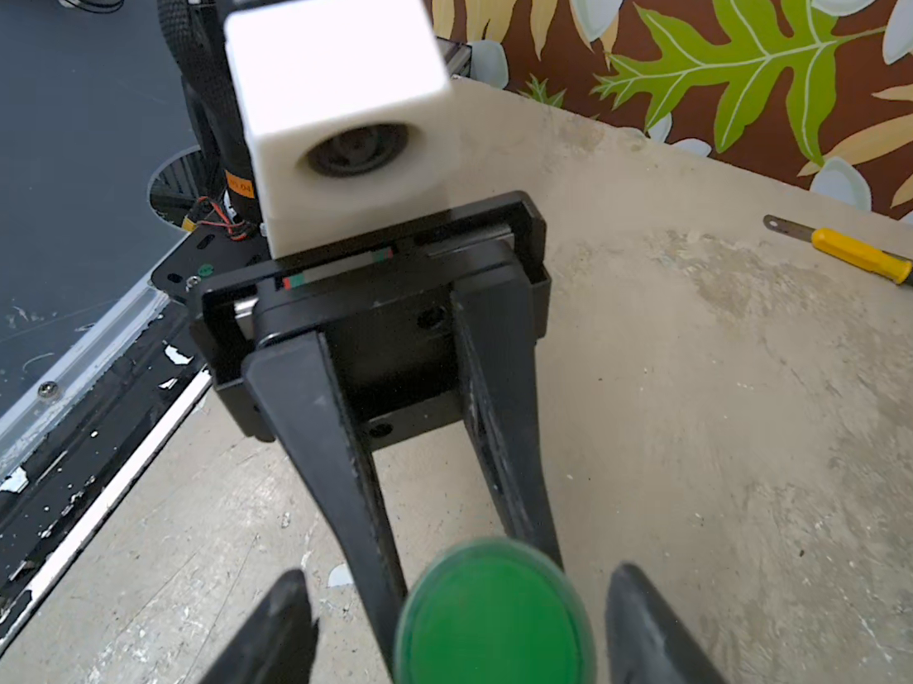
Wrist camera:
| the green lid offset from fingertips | right 0.006 m / down 0.003 m / back 0.007 m |
